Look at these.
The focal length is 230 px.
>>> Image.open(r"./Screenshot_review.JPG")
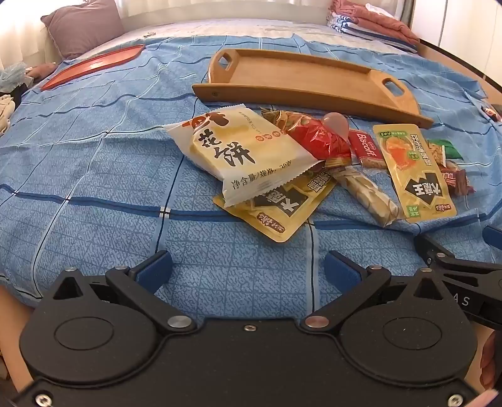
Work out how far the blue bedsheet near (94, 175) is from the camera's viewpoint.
19.3 cm
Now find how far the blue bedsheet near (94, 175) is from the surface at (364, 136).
29.4 cm
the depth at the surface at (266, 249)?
15.3 cm
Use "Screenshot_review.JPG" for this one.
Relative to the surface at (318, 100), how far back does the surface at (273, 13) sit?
98.4 cm
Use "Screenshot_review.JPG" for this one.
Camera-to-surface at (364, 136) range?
24.3 cm
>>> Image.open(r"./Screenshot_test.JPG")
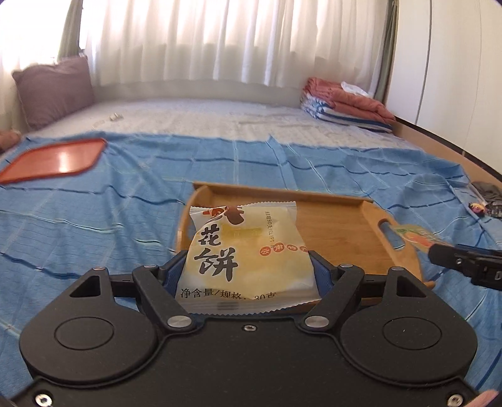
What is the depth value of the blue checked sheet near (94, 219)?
32.5 cm
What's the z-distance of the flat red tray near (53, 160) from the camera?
49.5 cm
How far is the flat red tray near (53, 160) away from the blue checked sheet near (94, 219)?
38.5 cm
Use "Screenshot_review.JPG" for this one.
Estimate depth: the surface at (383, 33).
98.8 cm
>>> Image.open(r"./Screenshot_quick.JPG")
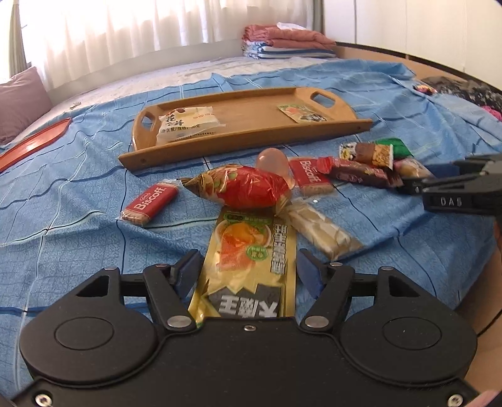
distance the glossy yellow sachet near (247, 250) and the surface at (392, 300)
10.5 cm
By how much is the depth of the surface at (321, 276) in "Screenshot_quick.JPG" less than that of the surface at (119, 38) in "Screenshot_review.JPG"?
93.9 cm
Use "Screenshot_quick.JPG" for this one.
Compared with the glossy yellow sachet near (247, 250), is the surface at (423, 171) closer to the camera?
no
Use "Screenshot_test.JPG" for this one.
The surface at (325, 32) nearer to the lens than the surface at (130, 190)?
no
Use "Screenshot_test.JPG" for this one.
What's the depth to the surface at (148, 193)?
40.8 cm
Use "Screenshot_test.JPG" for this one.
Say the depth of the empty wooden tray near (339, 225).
39.5 cm
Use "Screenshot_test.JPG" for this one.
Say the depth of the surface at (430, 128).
102.1 cm
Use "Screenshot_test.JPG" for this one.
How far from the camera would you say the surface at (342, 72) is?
150.6 cm
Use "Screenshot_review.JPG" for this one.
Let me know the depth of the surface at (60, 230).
14.6 cm
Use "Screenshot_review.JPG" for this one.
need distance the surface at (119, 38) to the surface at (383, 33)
163.0 cm
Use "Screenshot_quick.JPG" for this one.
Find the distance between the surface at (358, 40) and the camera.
112.1 cm
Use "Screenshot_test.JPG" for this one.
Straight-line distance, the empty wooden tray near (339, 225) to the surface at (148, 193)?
35.1 cm
